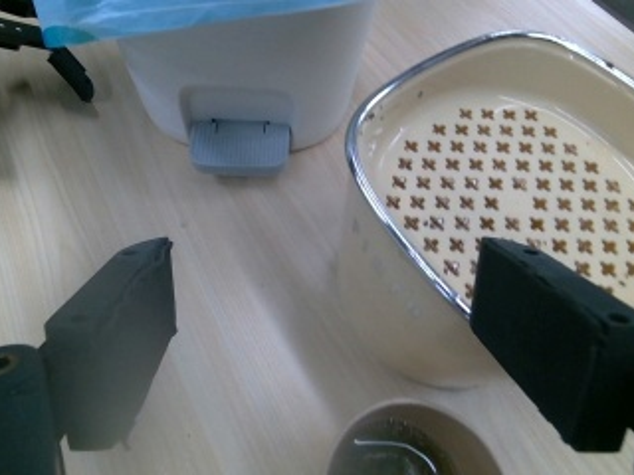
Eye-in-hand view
The range from the camera to the basket at <522, 187> is 207 mm.
From the lens, the cup at <413, 444> is about 204 mm away.
Pixel <611, 58> is farther from the camera than pixel <248, 163> by 125 mm.
Looking through the camera, pixel <411, 414> is about 190 mm away.
From the lens, pixel <369, 167> is about 192 mm away.
